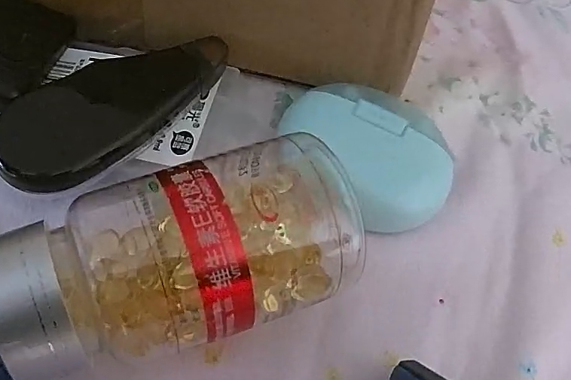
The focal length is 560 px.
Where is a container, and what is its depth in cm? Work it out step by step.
Position in the image: (172, 261)
Opposite edges: (146, 176), (196, 347)
Apparent span = √((196 - 146)² + (347 - 176)²) = 178 px
Real span ≈ 4.2 cm
Distance from the camera = focal length · real span / apparent span = 560 · 4.2 / 178 = 13.2 cm
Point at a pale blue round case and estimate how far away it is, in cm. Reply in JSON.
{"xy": [393, 153], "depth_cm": 16.5}
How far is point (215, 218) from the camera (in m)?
0.12
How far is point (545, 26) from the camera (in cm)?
23.7
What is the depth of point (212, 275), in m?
0.12
